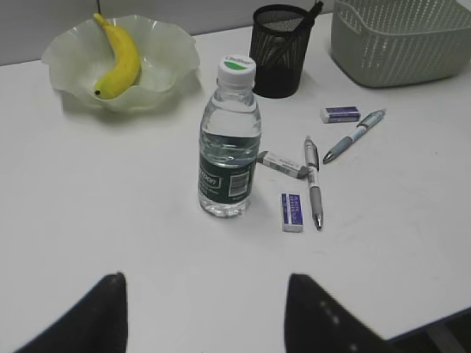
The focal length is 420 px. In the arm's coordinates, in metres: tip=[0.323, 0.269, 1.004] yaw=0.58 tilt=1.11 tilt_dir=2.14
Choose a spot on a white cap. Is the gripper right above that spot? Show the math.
White cap: pixel (236, 69)
Going straight down, the gripper lands: below the image
Gap right in the image ~ 0.029 m
Gap up in the image ~ 0.251 m
Image right, in the arm's axes = (cos(yaw), sin(yaw)) = (cos(0.58), sin(0.58)) = (0.836, 0.548)
Image up, in the arm's axes = (-sin(yaw), cos(yaw)) = (-0.548, 0.836)
Move = gap right * image right + gap up * image up = 0.029 * (0.836, 0.548) + 0.251 * (-0.548, 0.836) = (-0.113, 0.226) m
New position = tip + move = (0.323, 0.269) + (-0.113, 0.226) = (0.210, 0.495) m
Distance to move = sqrt((-0.113)**2 + 0.226**2) = 0.253 m
Lined up (within 0.02 m)? 0.253 >= 0.02, so no
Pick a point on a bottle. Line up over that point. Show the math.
Bottle: pixel (231, 120)
Going straight down, the gripper lands: below the image
Gap right in the image ~ 0.030 m
Gap up in the image ~ 0.239 m
Image right, in the arm's axes = (cos(yaw), sin(yaw)) = (cos(0.58), sin(0.58)) = (0.836, 0.548)
Image up, in the arm's axes = (-sin(yaw), cos(yaw)) = (-0.548, 0.836)
Move = gap right * image right + gap up * image up = 0.030 * (0.836, 0.548) + 0.239 * (-0.548, 0.836) = (-0.106, 0.216) m
New position = tip + move = (0.323, 0.269) + (-0.106, 0.216) = (0.217, 0.485) m
Distance to move = sqrt((-0.106)**2 + 0.216**2) = 0.241 m
Lined up before the move (within 0.02 m)? 0.241 >= 0.02, so no
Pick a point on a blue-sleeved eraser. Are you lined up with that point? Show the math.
Blue-sleeved eraser: pixel (292, 214)
Going straight down, the gripper lands: below the image
Gap right in the image ~ 0.104 m
Gap up in the image ~ 0.230 m
Image right, in the arm's axes = (cos(yaw), sin(yaw)) = (cos(0.58), sin(0.58)) = (0.836, 0.548)
Image up, in the arm's axes = (-sin(yaw), cos(yaw)) = (-0.548, 0.836)
Move = gap right * image right + gap up * image up = 0.104 * (0.836, 0.548) + 0.230 * (-0.548, 0.836) = (-0.039, 0.249) m
New position = tip + move = (0.323, 0.269) + (-0.039, 0.249) = (0.284, 0.518) m
Distance to move = sqrt((-0.039)**2 + 0.249**2) = 0.252 m
Lined up (within 0.02 m)? 0.252 >= 0.02, so no
